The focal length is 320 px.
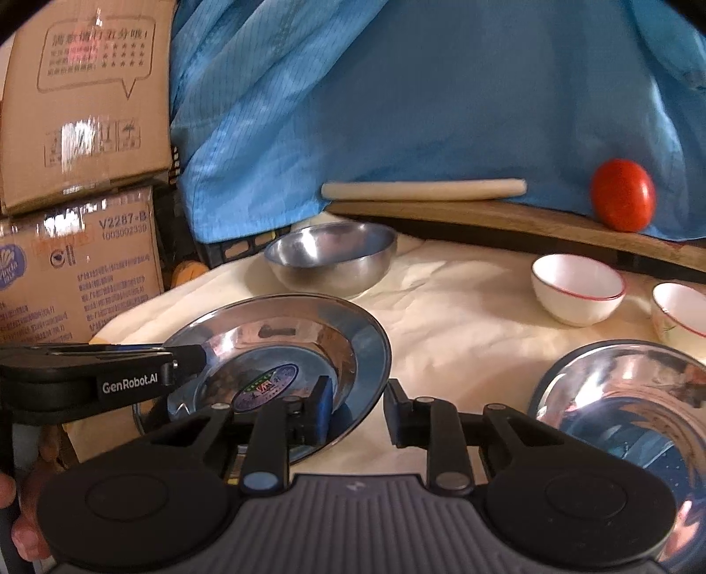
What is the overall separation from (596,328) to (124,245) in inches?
17.05

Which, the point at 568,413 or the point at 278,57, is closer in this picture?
the point at 568,413

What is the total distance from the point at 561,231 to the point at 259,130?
300 mm

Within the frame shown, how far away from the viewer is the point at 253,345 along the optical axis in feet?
0.666

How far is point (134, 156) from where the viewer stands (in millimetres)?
212

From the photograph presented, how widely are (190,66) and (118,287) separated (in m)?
0.227

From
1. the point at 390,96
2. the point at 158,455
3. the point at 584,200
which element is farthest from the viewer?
the point at 390,96

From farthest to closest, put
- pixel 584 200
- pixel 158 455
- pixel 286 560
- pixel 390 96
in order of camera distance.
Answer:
pixel 390 96, pixel 584 200, pixel 158 455, pixel 286 560

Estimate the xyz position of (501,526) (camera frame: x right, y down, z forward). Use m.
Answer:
(0.024, 0.037, 0.041)

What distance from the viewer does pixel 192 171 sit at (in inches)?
10.37

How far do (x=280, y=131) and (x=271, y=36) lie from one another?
125 mm

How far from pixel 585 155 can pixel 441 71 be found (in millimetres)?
178

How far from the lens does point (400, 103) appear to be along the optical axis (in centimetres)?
31.5

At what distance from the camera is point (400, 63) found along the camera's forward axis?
28.9cm

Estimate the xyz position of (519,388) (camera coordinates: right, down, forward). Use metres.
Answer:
(0.105, 0.055, 0.191)

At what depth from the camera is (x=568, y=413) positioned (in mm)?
140

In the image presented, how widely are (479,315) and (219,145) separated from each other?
285 mm

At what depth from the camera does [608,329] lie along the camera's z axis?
213mm

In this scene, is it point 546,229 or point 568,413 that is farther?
point 546,229

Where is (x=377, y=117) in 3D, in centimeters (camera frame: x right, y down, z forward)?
(2.2, -21.5, 32.9)

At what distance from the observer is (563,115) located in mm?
245

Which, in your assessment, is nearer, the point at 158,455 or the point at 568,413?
the point at 158,455

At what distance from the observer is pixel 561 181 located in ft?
0.934
